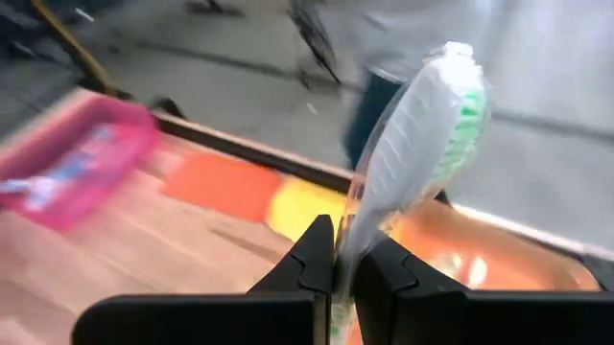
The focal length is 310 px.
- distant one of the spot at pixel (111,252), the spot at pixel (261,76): the spot at pixel (261,76)
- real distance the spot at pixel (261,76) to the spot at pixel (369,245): 2385 mm
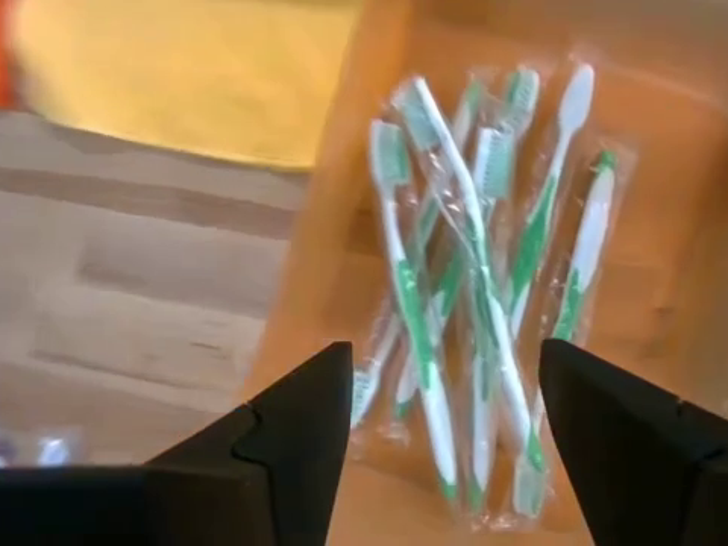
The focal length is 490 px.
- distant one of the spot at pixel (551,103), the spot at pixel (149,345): the spot at pixel (149,345)
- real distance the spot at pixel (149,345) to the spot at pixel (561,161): 237 mm
